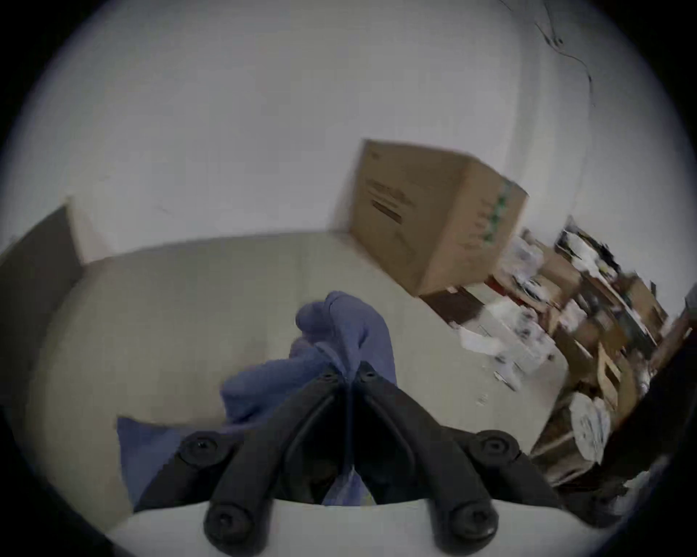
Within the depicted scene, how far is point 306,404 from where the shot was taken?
7.2 cm

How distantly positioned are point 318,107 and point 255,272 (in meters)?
0.743

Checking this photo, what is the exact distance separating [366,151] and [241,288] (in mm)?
809

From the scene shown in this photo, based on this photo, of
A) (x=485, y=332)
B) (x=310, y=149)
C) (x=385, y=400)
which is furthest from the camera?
(x=310, y=149)

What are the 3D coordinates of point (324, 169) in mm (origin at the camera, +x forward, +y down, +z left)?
(877, -518, 113)

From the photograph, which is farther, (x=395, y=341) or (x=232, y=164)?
(x=232, y=164)

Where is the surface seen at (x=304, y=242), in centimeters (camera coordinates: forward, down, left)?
(89.0, -16.3, 19.5)

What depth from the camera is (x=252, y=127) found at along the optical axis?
2.059ft

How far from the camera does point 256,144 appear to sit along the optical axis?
2.234 feet

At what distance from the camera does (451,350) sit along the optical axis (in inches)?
19.83

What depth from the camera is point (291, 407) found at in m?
0.070

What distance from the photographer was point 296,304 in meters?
0.561

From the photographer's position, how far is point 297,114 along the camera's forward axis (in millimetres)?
669

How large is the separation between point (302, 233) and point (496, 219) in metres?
0.854

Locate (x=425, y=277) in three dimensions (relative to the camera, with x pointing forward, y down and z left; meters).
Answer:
(0.646, -0.007, -0.250)

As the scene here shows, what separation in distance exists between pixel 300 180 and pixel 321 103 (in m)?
0.373

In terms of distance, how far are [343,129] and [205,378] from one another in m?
1.042

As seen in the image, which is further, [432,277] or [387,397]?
[432,277]

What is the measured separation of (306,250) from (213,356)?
0.560 m

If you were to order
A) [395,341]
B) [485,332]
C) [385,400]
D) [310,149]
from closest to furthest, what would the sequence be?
[385,400] < [395,341] < [485,332] < [310,149]

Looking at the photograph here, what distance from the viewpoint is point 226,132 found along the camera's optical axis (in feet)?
1.944

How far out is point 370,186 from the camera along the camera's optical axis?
874mm

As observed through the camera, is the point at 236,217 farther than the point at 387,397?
Yes
